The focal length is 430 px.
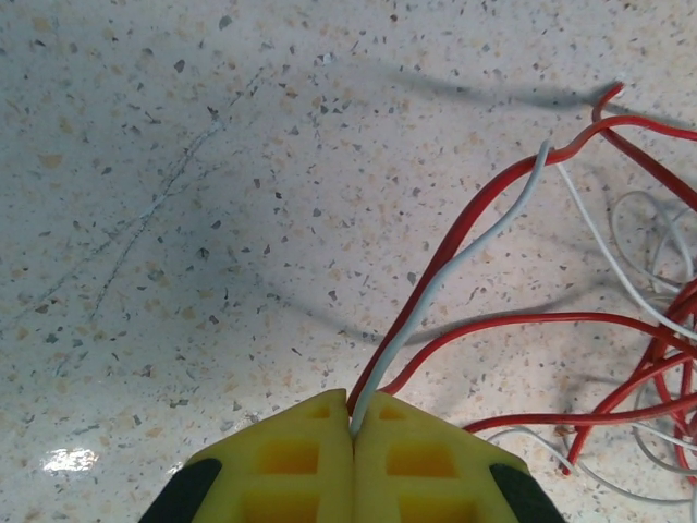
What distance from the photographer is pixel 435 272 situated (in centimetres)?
8.4

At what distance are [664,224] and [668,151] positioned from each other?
0.030 m

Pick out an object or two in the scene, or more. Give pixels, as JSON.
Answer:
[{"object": "white cable", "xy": [471, 252]}]

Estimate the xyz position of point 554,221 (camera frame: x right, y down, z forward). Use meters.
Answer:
(0.078, -0.015, 0.159)

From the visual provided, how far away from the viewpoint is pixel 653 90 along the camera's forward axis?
0.563ft

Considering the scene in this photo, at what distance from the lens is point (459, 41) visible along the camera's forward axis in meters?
0.145

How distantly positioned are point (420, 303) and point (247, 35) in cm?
9.7

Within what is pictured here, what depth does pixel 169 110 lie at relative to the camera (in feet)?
0.390

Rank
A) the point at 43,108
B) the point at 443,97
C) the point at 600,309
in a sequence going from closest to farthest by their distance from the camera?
the point at 43,108, the point at 443,97, the point at 600,309

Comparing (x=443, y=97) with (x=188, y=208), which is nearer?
(x=188, y=208)

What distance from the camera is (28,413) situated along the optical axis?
0.364 feet

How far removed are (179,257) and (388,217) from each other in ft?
0.215

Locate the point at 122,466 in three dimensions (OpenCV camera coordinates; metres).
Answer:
(-0.063, 0.058, 0.118)

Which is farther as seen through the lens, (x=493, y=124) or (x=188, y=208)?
(x=493, y=124)

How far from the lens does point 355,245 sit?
0.447 ft

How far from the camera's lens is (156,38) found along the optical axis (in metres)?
0.117

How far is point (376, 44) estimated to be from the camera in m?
0.136

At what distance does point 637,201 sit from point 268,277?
15.1 centimetres
